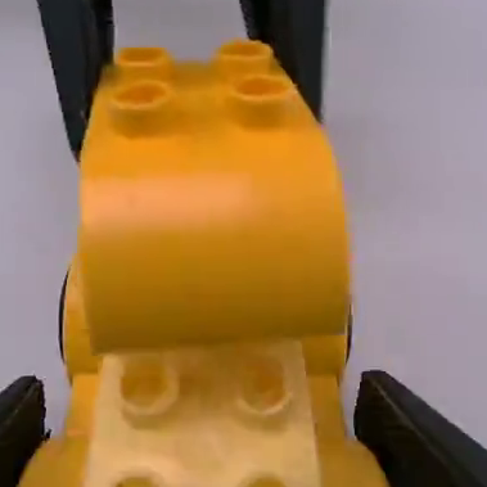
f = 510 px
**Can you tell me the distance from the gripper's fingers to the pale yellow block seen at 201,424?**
Around 0.035 m

